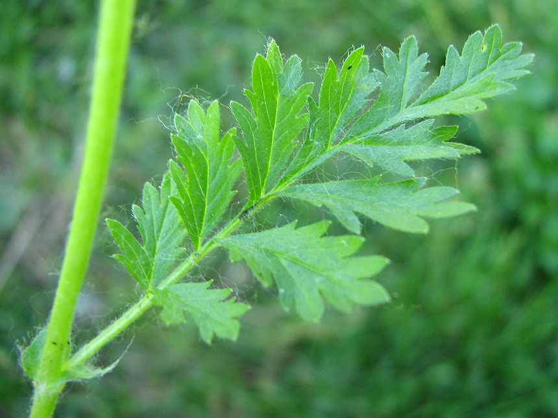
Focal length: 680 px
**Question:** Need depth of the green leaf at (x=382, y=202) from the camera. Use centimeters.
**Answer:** 12.2 cm

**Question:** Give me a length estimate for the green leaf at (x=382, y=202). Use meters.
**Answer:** 0.035 m

